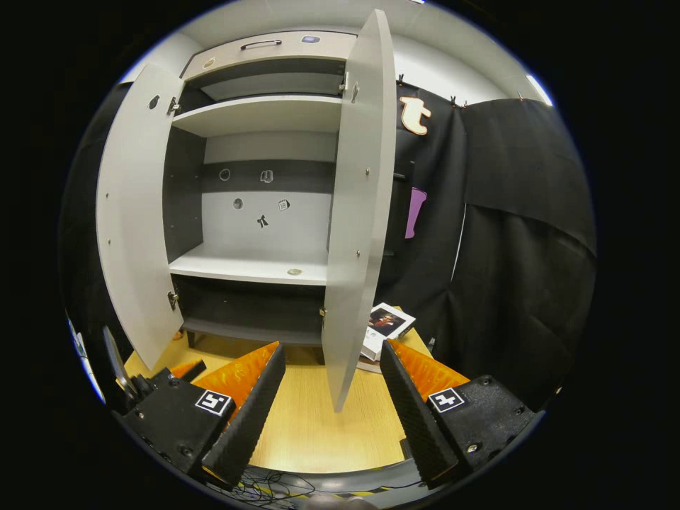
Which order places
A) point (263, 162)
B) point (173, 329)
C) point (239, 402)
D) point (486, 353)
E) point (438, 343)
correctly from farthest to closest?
point (438, 343)
point (486, 353)
point (263, 162)
point (173, 329)
point (239, 402)

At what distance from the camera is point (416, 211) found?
1.10 m

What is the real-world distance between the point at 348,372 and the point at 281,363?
0.620 feet

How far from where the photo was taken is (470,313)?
103.9cm

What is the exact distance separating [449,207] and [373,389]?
3.706 feet

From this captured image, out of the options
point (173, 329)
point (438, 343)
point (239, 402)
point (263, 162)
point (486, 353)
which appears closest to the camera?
point (239, 402)

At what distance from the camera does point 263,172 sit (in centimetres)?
59.4

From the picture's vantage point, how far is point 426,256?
1.19 m

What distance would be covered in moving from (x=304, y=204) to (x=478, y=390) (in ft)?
2.16

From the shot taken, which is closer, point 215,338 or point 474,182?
point 215,338

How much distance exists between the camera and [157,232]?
0.37 m

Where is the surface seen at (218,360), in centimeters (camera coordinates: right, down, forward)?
(-36.9, 36.0, 49.4)

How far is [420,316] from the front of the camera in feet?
4.25

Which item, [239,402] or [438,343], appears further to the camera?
[438,343]

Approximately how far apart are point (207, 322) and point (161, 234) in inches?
12.14

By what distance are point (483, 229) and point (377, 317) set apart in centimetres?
87.3

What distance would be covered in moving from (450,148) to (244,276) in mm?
1377

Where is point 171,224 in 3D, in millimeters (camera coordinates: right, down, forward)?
(-455, -108, 439)

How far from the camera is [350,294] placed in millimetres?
279

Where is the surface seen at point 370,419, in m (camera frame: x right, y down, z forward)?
(0.085, 0.449, 0.360)

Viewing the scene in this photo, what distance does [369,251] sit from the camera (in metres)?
0.22

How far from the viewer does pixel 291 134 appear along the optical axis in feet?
1.82

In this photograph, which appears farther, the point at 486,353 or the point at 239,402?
the point at 486,353
